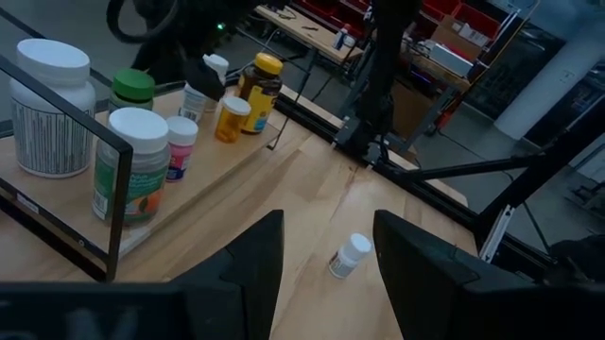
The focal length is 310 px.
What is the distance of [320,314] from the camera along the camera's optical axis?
40.1cm

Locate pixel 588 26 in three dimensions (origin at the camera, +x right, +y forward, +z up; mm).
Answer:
(3922, 4199, 2020)

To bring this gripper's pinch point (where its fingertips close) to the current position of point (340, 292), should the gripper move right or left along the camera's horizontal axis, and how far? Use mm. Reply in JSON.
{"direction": "right", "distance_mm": 43}

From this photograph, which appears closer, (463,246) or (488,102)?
(463,246)

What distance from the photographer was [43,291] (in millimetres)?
34

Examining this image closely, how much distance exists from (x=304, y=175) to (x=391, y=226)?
54.7 cm

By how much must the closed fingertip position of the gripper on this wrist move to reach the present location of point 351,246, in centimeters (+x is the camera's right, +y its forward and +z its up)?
(5.6, 32.5, -8.5)

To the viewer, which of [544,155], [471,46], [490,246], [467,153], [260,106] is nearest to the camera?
[260,106]

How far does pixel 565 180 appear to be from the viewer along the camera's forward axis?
16.550 feet

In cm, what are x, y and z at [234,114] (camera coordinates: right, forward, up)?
(-11.1, 48.8, 9.3)

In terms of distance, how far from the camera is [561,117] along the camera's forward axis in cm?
466.7

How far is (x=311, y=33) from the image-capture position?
2.23 meters

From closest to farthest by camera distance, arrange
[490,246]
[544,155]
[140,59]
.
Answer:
[140,59] → [544,155] → [490,246]

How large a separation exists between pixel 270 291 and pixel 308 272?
379 mm

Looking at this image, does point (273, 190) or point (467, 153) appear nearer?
point (273, 190)

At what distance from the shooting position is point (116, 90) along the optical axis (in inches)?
14.23

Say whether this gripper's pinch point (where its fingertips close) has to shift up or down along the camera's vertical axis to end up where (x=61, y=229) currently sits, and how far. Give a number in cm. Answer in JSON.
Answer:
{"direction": "down", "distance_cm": 3.7}

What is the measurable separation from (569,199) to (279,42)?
4799 mm

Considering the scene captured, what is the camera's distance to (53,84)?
0.902 ft

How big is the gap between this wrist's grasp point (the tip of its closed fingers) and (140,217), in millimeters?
279

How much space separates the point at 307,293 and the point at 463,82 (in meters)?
2.18

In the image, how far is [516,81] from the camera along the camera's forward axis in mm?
4771

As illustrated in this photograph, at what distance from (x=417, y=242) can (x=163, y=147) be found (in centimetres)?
26.9

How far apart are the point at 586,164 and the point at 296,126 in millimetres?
5975

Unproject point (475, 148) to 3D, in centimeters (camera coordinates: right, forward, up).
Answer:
(235.7, 420.3, 33.6)

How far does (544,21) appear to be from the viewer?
14.472ft

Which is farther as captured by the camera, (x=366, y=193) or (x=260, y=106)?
(x=366, y=193)
